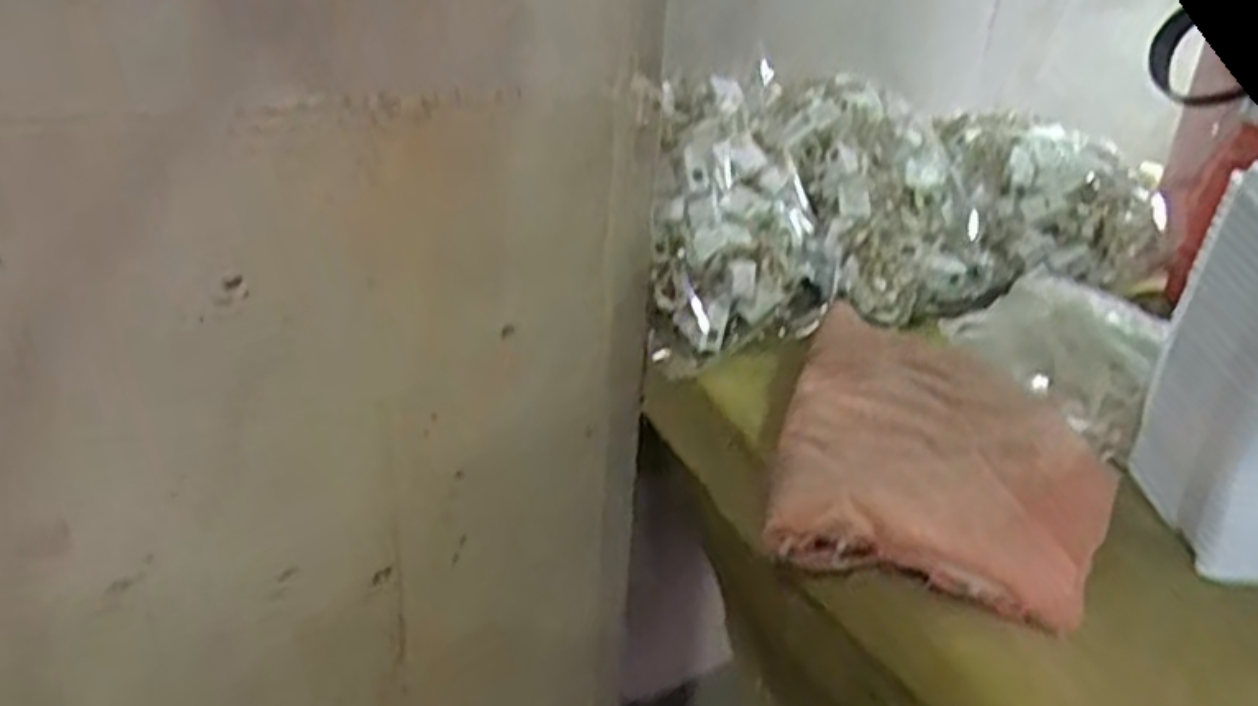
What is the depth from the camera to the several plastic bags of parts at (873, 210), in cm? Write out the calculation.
Edge pixels: (652, 227), (1164, 227)
Real size parallel to the image plane ≈ 34.5 cm
Apparent size = 1164 - 652 = 512 px
Focal length ≈ 1100 px
Distance = focal length × real size / apparent size = 1100 × 34.5 / 512 = 74.1 cm
